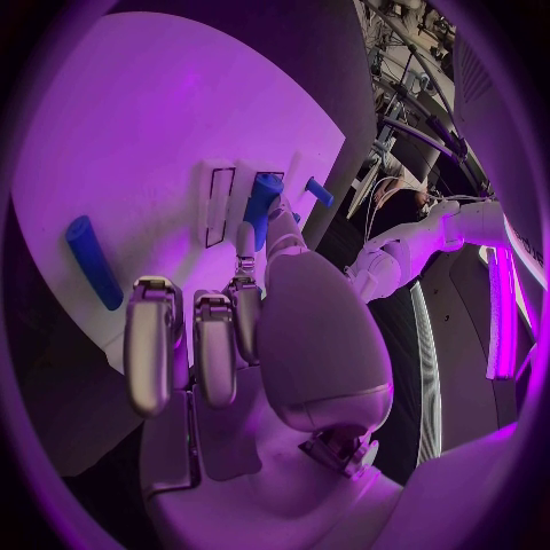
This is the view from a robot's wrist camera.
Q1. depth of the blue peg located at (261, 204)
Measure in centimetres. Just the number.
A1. 11.7

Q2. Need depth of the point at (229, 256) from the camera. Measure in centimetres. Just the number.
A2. 17.4

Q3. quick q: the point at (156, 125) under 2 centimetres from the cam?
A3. nope

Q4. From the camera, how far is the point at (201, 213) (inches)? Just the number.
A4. 4.0

